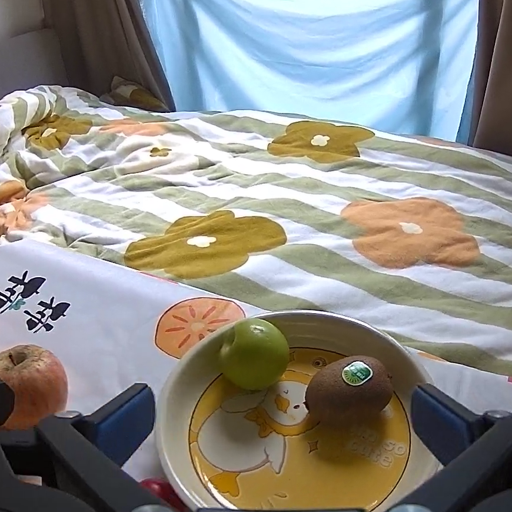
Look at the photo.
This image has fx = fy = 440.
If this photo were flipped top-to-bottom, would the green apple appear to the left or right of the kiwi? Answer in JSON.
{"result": "left"}
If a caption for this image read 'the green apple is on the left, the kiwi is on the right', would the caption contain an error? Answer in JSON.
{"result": "no"}
